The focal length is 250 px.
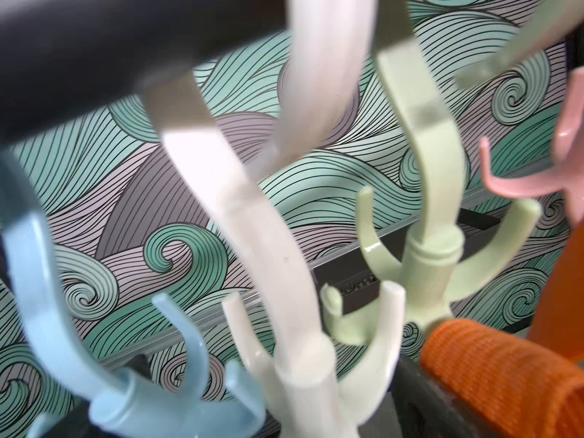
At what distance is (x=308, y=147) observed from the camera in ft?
0.200

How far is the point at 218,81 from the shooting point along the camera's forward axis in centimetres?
46.5

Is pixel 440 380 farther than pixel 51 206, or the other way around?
pixel 51 206

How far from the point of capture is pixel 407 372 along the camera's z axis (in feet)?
0.284

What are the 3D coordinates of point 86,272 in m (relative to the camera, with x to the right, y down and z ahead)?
(-0.447, 0.109, 0.490)

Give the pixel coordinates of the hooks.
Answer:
(287,265)

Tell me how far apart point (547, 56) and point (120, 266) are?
100.7cm

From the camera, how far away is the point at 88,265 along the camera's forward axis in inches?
19.20

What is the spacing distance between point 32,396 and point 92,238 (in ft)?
0.946

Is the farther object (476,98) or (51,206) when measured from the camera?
(476,98)

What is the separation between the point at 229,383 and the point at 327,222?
49.2 centimetres

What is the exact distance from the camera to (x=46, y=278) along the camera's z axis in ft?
0.189

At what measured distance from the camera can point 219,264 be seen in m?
0.549

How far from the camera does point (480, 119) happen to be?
57.9 centimetres

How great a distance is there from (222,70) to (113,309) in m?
0.535

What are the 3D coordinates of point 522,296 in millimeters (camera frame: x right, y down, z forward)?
(614, 196, 717)

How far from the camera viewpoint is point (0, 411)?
0.359 meters

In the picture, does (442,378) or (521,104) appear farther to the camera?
(521,104)
